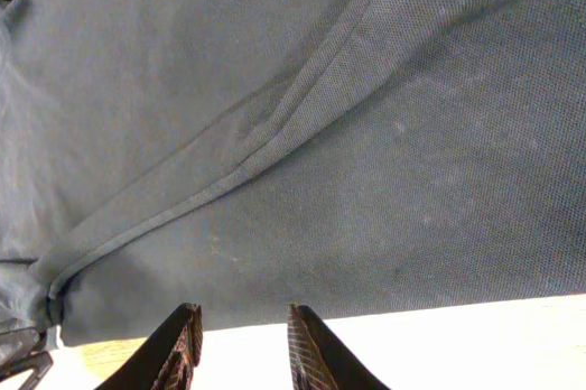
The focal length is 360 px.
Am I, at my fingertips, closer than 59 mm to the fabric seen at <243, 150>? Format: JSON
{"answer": false}
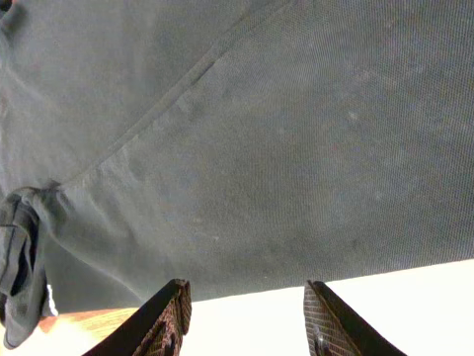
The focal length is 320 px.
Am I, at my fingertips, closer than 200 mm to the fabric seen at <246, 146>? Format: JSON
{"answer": true}
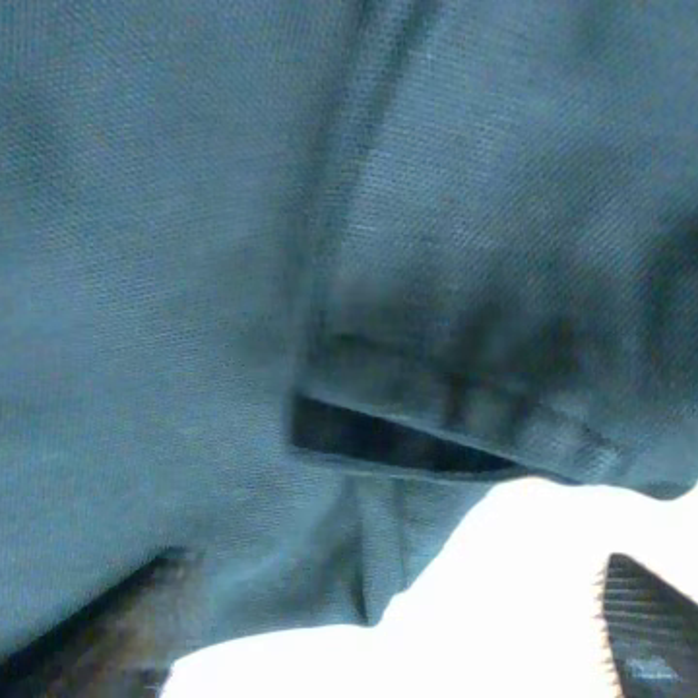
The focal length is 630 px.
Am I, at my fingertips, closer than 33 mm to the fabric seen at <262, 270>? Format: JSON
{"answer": false}
